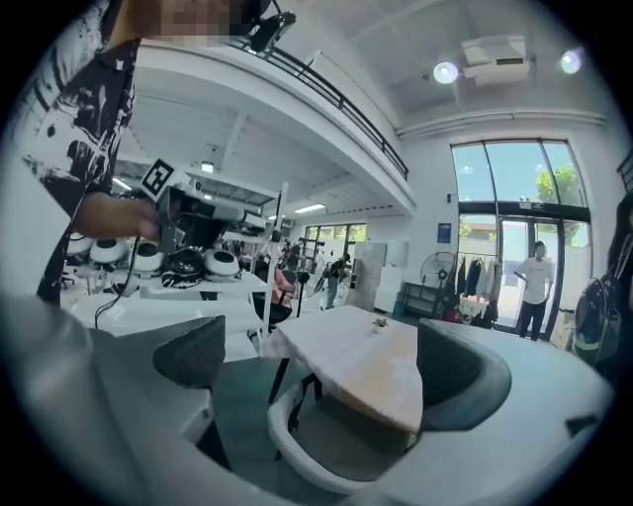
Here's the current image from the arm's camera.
**Question:** What depth does the camera see point (440,172) at (meters)?
**Answer:** approx. 3.05 m

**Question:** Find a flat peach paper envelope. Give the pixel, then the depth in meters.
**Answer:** flat peach paper envelope not found

**Question:** How far away from the viewer does the table at pixel (346,361) sit (meters)?
**Answer:** approx. 0.49 m

